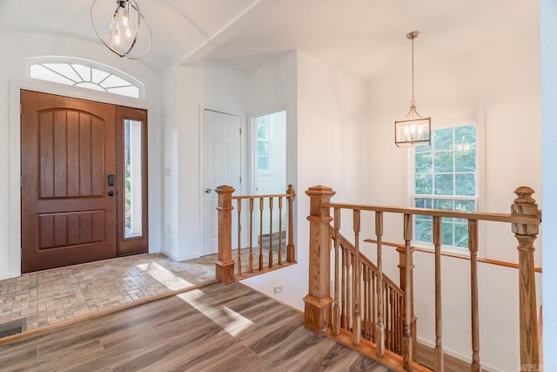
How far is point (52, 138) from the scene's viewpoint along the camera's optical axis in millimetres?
3121

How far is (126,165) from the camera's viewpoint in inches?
145

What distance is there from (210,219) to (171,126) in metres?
1.37

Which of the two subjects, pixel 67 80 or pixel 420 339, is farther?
pixel 420 339

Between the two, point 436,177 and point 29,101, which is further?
point 436,177

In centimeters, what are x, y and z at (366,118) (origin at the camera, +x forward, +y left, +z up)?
(485, -157, 119)

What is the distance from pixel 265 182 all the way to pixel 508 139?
3745 mm

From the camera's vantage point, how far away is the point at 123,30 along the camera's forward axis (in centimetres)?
289

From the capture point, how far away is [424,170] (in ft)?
13.9

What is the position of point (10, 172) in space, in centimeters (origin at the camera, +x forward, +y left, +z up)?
(287, 282, 15)

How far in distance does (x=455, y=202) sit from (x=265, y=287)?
9.67 feet

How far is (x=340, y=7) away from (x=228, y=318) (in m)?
3.03

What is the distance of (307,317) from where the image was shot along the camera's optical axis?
1960 mm

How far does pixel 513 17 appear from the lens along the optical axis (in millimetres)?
2936

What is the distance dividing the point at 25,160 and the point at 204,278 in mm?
2329

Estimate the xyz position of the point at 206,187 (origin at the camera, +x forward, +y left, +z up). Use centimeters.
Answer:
(381, 100, -2)

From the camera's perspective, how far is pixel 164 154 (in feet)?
12.6

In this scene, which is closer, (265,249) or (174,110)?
(174,110)

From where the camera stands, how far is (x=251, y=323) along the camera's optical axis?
6.63 feet

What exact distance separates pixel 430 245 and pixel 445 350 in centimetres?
144

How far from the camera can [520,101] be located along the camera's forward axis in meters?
3.33
